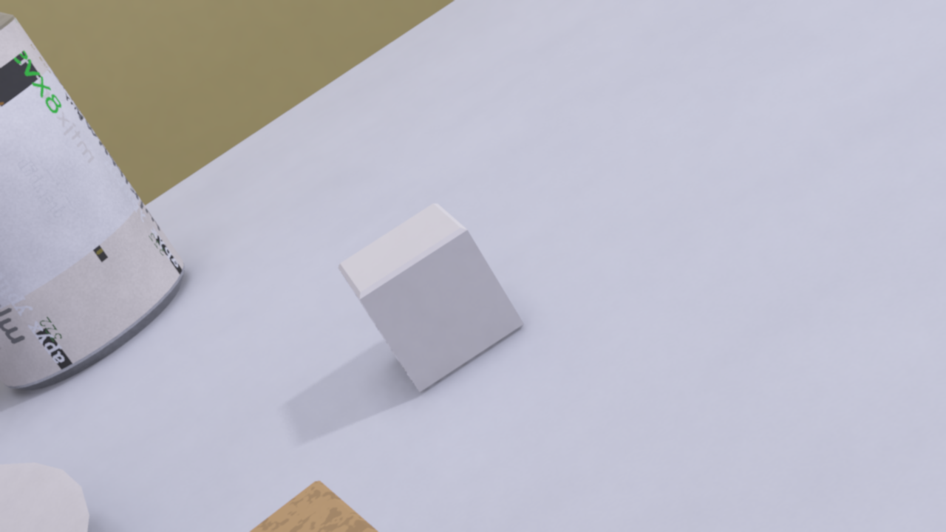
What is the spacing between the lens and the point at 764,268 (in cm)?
29.4

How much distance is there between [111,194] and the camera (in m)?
0.48

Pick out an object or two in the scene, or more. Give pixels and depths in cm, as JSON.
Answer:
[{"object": "cube", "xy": [431, 295], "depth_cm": 32.2}]

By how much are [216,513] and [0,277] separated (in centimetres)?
17.1

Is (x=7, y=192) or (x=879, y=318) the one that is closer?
(x=879, y=318)

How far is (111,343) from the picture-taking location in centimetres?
47.7

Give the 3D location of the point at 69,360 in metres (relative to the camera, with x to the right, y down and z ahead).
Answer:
(-0.132, 0.031, 0.475)

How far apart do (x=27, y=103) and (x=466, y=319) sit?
0.21 metres

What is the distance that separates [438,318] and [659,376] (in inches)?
2.49

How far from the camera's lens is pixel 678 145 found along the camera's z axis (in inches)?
14.83

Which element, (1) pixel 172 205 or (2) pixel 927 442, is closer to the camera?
(2) pixel 927 442

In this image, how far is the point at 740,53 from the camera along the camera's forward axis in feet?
1.35

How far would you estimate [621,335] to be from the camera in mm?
302

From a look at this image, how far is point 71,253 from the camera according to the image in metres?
0.47

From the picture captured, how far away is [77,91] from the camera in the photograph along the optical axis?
825 mm

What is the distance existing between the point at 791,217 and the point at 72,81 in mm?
601

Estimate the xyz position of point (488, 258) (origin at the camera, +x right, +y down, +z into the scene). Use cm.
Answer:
(0.4, -0.2, 37.8)
